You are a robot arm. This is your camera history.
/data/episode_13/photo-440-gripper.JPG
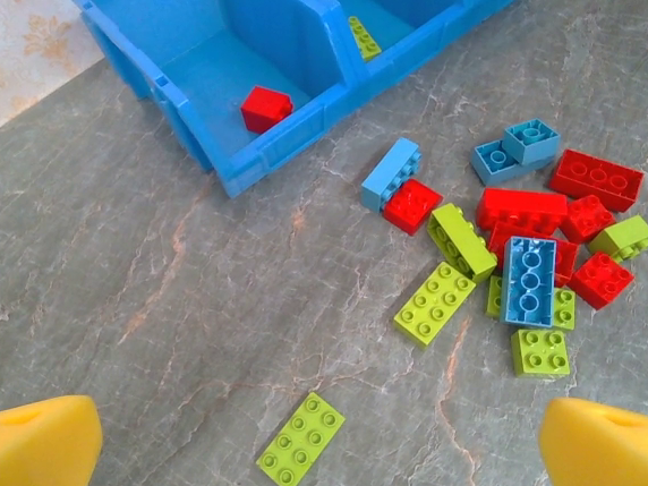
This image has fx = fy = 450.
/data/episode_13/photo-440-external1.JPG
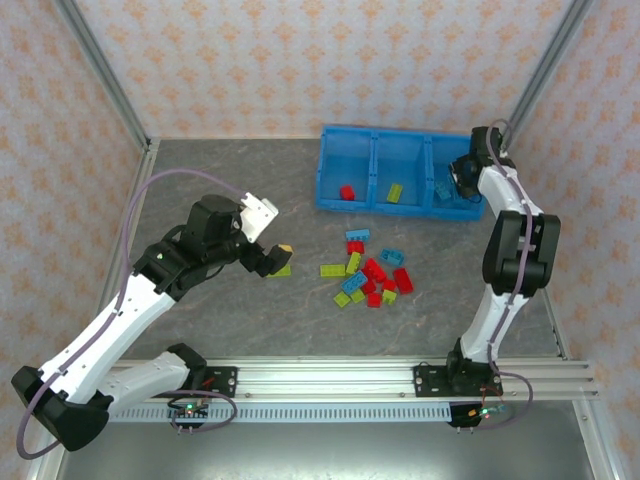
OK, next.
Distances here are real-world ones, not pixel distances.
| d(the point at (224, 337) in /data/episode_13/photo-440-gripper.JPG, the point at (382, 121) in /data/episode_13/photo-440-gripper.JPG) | 26.1 centimeters |
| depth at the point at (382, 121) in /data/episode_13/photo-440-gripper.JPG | 45.4 centimeters |
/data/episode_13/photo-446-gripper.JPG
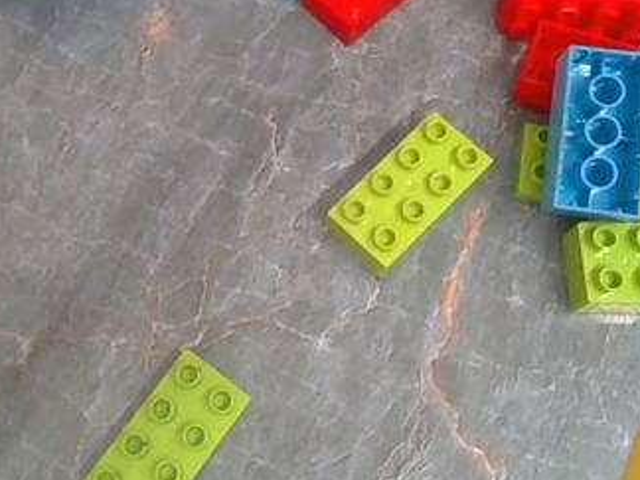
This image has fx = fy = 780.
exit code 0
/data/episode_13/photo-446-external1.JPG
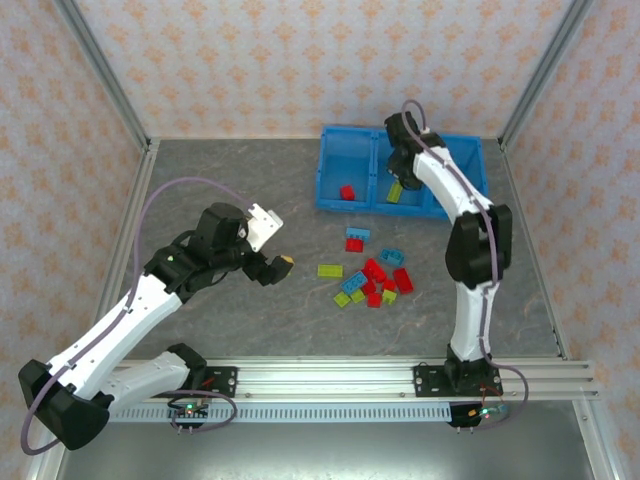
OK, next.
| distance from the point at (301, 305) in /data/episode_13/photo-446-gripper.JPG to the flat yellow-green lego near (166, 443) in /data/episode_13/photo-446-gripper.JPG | 7.5 centimeters |
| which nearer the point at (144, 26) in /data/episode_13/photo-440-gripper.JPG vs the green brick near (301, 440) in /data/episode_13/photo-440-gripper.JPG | the green brick near (301, 440) in /data/episode_13/photo-440-gripper.JPG |
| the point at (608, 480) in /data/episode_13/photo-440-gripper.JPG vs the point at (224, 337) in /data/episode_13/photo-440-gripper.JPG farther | the point at (224, 337) in /data/episode_13/photo-440-gripper.JPG |
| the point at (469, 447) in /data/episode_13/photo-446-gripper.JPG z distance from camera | 30.6 centimeters |
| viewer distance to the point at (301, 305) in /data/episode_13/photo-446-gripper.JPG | 31.9 centimeters |
